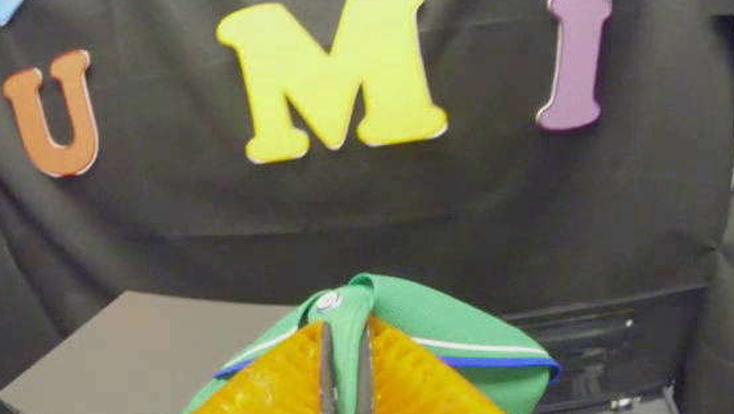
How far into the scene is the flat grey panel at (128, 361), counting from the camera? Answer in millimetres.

437

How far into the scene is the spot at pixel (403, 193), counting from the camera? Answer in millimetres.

811

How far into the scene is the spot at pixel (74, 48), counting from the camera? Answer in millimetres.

716

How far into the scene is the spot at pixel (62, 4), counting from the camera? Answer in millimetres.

674

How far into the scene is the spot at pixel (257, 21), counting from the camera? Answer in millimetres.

662

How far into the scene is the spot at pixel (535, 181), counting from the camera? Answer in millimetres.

805

